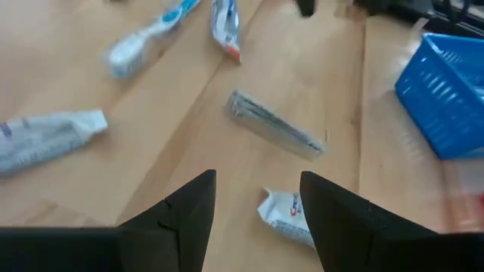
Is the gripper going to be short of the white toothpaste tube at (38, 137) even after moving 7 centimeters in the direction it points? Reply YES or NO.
NO.
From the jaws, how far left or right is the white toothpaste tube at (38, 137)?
Left by 12.2 centimeters.
